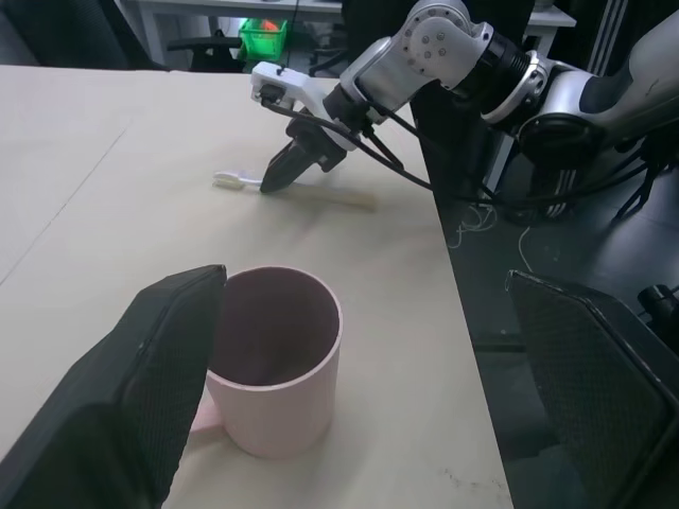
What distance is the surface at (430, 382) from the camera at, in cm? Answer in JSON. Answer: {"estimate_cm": 29.8}
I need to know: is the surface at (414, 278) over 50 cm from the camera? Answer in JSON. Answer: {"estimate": false}
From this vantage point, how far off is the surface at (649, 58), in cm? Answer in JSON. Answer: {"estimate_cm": 31.2}
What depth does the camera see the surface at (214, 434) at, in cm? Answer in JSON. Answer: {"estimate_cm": 26.6}
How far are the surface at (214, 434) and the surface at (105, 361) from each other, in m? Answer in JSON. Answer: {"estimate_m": 0.232}
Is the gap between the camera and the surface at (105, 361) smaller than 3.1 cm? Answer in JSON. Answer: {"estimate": false}
